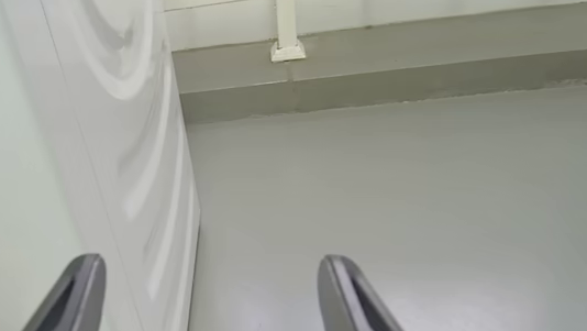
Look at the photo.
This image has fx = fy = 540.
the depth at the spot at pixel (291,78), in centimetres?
I'd say 109.4 centimetres.
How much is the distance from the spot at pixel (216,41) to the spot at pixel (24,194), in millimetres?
Around 949 millimetres, point to point.
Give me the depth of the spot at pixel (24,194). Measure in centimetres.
Maybe 30.4 centimetres.
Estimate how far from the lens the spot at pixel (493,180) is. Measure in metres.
I'd say 0.899 metres.
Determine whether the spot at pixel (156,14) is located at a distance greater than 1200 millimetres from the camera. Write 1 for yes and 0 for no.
0
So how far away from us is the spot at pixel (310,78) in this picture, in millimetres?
Estimated at 1090 millimetres.
